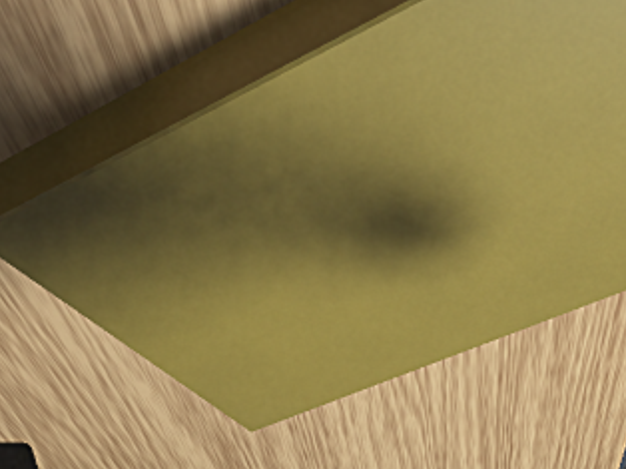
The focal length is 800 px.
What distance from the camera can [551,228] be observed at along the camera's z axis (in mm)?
184

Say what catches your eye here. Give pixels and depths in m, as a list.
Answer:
- box [533, 98]: 0.157 m

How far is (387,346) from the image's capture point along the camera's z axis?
0.706ft

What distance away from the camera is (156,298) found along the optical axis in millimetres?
197

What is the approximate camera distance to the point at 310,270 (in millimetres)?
191

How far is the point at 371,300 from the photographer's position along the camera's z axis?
0.201 meters

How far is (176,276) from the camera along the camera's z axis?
0.191 meters

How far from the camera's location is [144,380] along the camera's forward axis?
0.260 m
